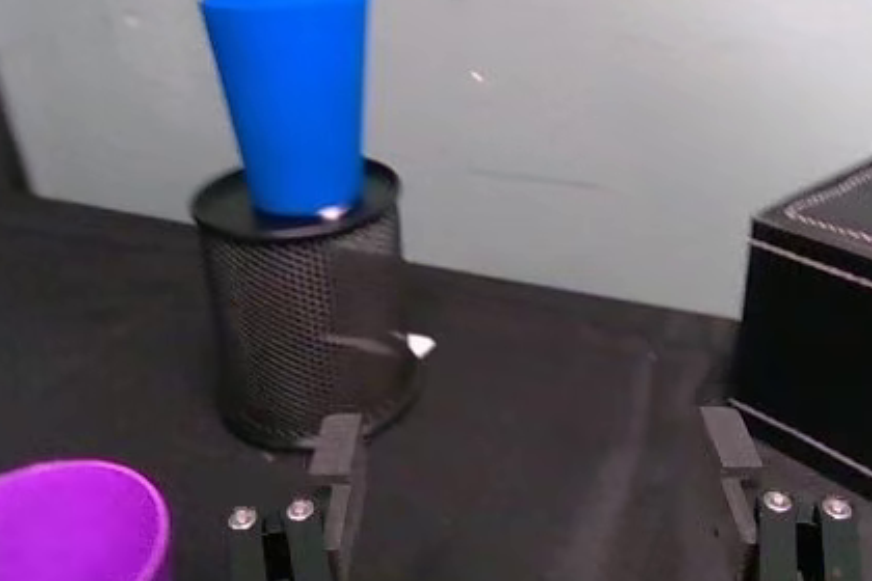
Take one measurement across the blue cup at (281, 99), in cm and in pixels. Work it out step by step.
True size ≈ 4.9 cm
Opposite edges: (227, 99), (362, 99)
Size in pixels = 362 - 227 = 135 px
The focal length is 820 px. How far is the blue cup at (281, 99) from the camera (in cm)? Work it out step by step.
Depth = focal length * true size / size in pixels = 820 * 4.9 / 135 = 29.8 cm
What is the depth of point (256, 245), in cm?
29.9
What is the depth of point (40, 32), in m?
0.95
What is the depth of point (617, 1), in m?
0.65
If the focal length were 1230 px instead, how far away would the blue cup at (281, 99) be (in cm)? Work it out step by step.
Depth = focal length * true size / size in pixels = 1230 * 4.9 / 135 = 44.6 cm
